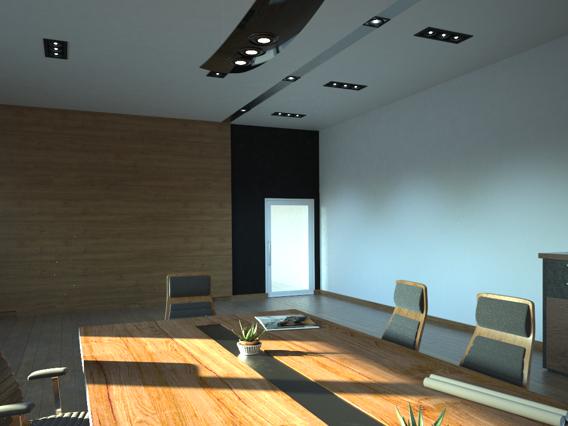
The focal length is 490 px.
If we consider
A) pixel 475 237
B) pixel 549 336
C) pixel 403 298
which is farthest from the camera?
pixel 475 237

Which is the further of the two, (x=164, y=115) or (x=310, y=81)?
(x=164, y=115)

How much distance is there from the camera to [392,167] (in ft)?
28.5

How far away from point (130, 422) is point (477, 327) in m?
2.12

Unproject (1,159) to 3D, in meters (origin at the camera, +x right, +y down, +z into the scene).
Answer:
(-4.91, -1.33, 8.54)

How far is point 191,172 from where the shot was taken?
9900 millimetres

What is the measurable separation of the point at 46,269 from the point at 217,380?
7.61 m

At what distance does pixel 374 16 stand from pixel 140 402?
4546 millimetres

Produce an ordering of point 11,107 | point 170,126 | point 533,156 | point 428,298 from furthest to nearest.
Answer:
point 170,126 → point 11,107 → point 428,298 → point 533,156

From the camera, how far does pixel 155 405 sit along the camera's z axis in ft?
6.66

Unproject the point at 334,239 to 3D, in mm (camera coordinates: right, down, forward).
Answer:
(1085, 91, 10624)

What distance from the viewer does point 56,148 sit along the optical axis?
29.2 feet

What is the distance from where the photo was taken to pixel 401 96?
8260 mm

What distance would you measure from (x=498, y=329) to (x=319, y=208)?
8452 mm

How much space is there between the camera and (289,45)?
590 cm

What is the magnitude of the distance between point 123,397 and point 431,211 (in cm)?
652

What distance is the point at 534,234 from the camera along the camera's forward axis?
6084 millimetres

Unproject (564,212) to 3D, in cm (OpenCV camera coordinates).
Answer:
(326, -27, 572)

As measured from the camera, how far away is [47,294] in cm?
887

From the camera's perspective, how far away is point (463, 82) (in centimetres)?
712

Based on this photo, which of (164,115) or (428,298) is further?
(164,115)

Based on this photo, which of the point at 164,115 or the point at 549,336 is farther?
the point at 164,115

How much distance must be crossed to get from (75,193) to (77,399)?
5.51 meters
